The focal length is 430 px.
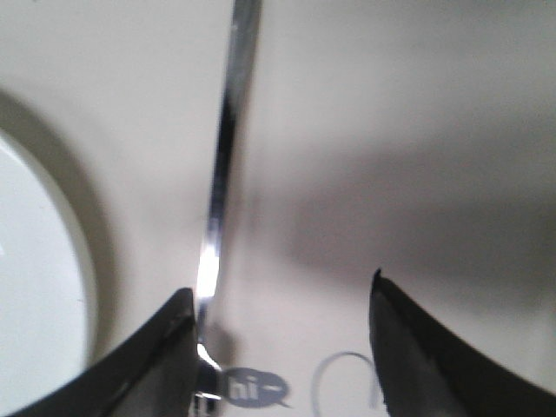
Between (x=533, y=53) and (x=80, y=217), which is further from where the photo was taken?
(x=80, y=217)

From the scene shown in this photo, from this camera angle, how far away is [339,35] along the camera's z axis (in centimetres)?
15.2

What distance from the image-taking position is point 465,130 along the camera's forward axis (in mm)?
150

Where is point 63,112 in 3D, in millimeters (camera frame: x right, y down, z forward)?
(-85, -35, 174)

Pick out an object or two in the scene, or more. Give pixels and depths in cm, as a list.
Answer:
- fork handle (221,166): 16.7 cm

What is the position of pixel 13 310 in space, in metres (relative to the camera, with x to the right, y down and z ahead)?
(-0.119, 0.051, 0.196)

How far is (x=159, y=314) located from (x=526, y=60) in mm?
138

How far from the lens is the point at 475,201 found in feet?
0.503

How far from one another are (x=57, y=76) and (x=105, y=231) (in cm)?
6.5

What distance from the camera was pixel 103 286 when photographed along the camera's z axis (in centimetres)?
18.5

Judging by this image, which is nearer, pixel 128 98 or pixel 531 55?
pixel 531 55

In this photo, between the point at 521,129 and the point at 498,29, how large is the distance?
0.034 m

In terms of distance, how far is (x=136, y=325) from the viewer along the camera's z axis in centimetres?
18.5

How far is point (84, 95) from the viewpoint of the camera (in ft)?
0.562

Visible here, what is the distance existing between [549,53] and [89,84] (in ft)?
0.542

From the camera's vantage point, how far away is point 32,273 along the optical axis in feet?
0.627

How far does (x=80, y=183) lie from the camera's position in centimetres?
17.8
